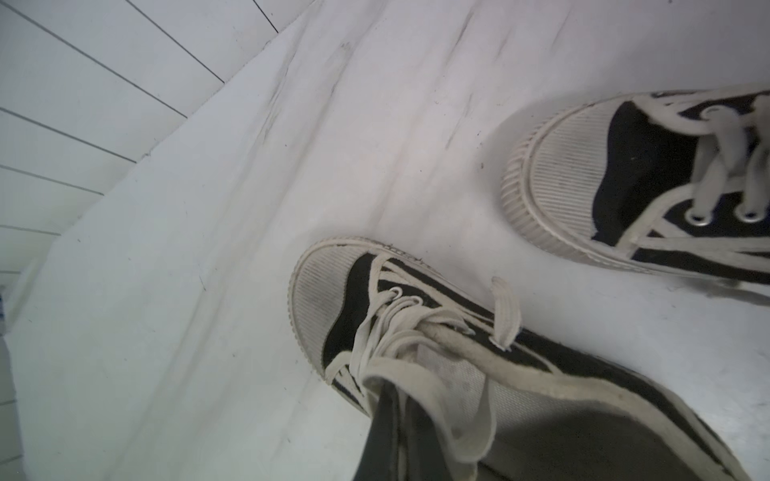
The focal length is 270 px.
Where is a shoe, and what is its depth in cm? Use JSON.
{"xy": [637, 181], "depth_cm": 13.0}
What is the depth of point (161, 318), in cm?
23.5
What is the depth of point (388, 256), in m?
0.161
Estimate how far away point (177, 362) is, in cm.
22.4
